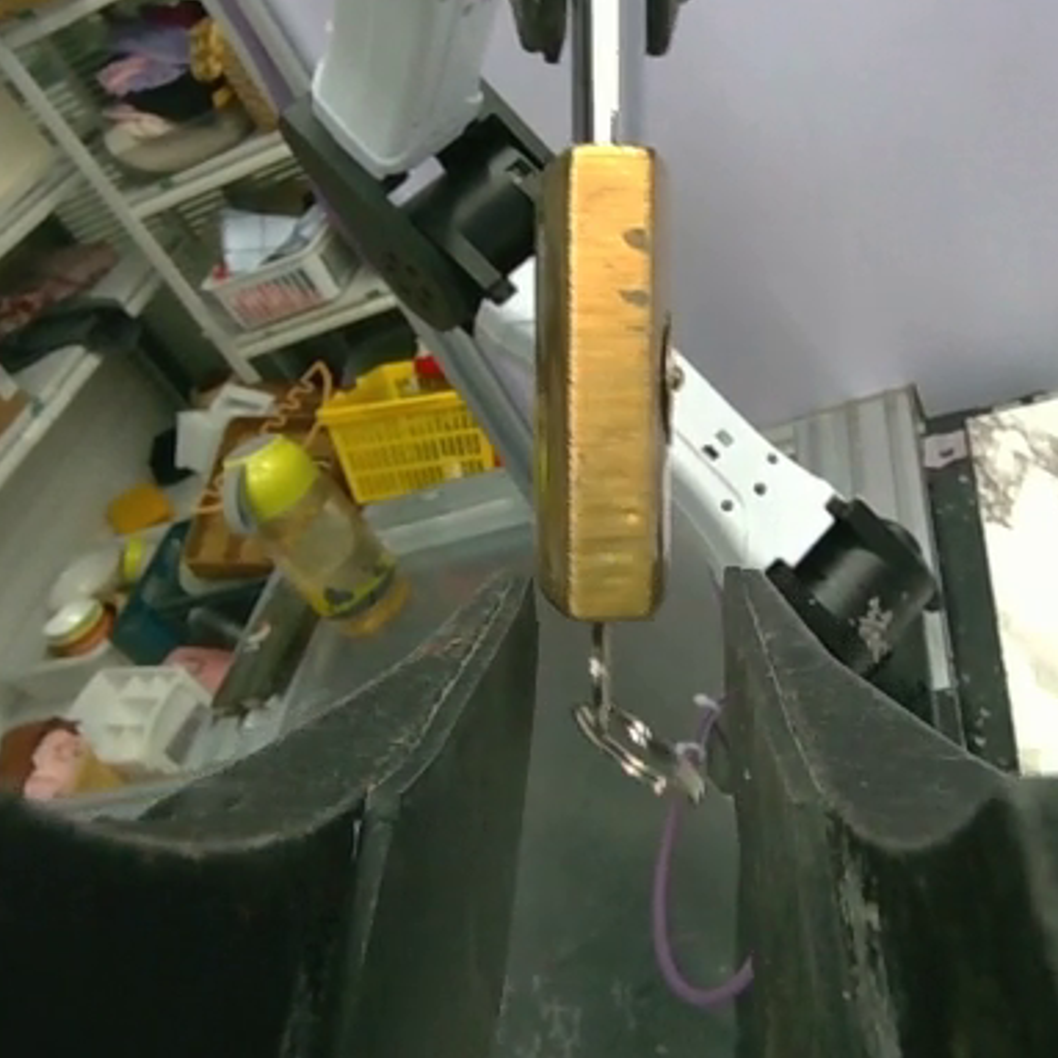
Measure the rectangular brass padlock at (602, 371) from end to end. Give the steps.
Real span ≈ 5.1 cm
Endpoints: (602, 145), (602, 620)
Apparent span = 620 − 145 = 475 px
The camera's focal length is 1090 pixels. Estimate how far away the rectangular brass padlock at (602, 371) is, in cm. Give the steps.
Depth = focal length × real span ÷ apparent span = 1090 × 5.1 ÷ 475 = 11.7 cm
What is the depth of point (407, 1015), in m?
0.07
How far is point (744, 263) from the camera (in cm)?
76.9
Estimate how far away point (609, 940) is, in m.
0.58
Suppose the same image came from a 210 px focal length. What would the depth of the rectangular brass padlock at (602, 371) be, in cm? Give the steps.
Depth = focal length × real span ÷ apparent span = 210 × 5.1 ÷ 475 = 2.3 cm
